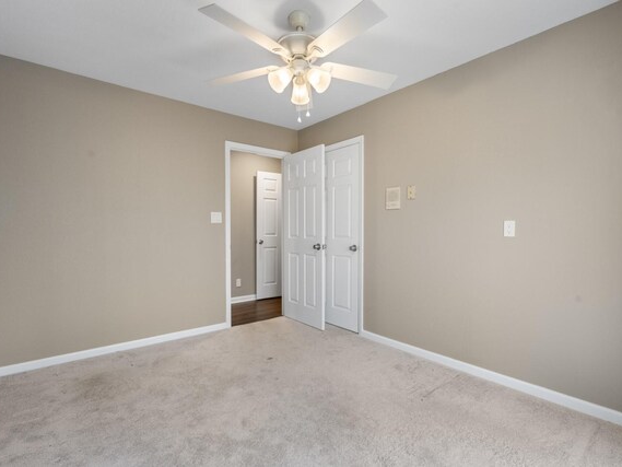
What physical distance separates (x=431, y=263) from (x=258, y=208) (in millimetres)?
3101

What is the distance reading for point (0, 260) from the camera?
2565 millimetres

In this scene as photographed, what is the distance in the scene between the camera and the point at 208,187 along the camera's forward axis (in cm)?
362

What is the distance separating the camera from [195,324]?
3.55 m

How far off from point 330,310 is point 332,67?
269 centimetres

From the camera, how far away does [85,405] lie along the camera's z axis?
2158 mm

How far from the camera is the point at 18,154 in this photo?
2.62 meters

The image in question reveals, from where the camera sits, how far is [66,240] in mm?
2831

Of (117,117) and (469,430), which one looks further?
(117,117)

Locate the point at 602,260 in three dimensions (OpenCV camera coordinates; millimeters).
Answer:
(1783, 167, 1918)

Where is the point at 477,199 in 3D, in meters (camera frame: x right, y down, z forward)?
(1.32, -0.27, 2.51)

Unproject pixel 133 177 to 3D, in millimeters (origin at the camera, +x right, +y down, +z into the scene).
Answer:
(-1703, -538, 3166)

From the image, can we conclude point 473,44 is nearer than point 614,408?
No

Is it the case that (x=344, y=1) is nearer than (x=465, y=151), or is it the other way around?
(x=344, y=1)

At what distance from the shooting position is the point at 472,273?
254cm

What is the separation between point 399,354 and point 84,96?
3640mm

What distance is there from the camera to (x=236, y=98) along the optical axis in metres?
3.30

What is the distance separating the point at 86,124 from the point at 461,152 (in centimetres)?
325

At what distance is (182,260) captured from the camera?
11.4ft

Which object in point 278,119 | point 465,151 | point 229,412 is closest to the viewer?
point 229,412

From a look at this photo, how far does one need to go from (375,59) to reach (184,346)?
3.10m

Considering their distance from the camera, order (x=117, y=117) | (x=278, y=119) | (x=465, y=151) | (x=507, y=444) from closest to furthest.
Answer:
(x=507, y=444) → (x=465, y=151) → (x=117, y=117) → (x=278, y=119)

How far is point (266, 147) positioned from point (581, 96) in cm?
308
